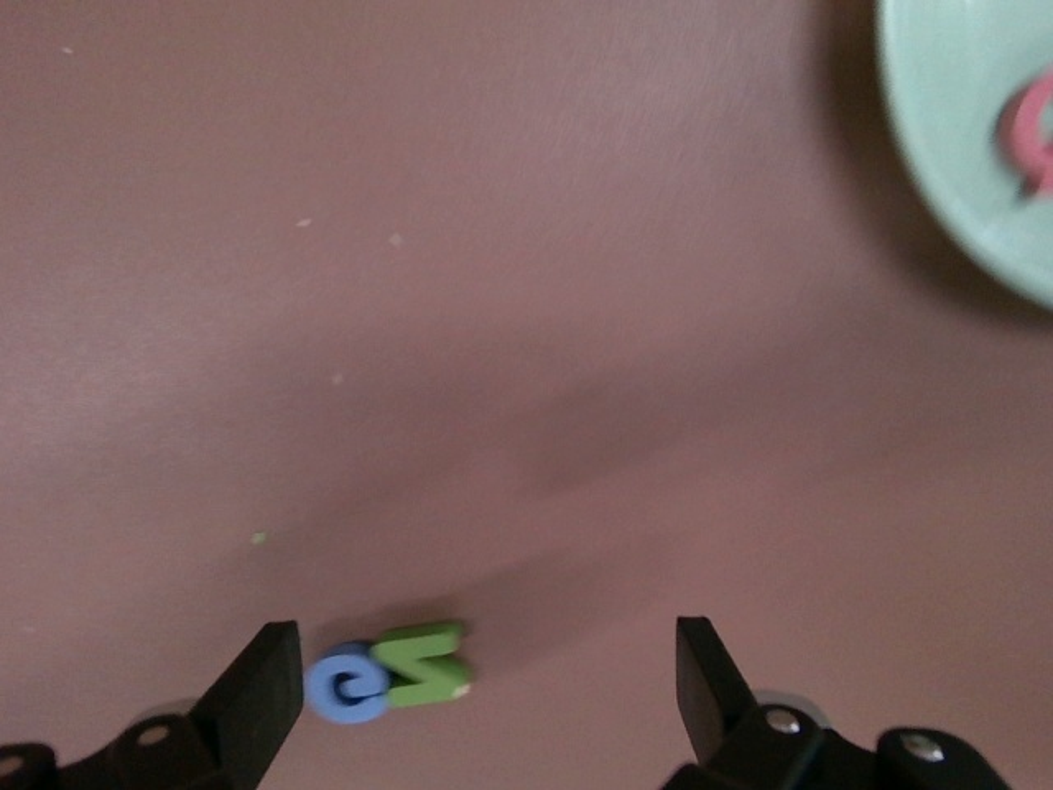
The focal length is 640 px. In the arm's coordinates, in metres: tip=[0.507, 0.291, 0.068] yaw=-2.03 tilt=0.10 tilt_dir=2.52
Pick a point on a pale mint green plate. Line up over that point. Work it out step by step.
Pale mint green plate: pixel (956, 56)
Where the gripper would land: (502, 516)
Gap right in the image ≈ 0.144 m
Gap up in the image ≈ 0.154 m
Image right, in the arm's axes = (cos(yaw), sin(yaw)) = (cos(-2.03), sin(-2.03)) = (-0.443, -0.896)
Image up, in the arm's axes = (-sin(yaw), cos(yaw)) = (0.896, -0.443)
Move = gap right × image right + gap up × image up = 0.144 × (-0.443, -0.896) + 0.154 × (0.896, -0.443) = (0.074, -0.197) m
New position = tip + move = (0.507, 0.291) + (0.074, -0.197) = (0.581, 0.094) m
Distance to move = √(0.074² + (-0.197)²) = 0.210 m
Lined up before moving (within 0.02 m)? 0.210 ≥ 0.02, so no
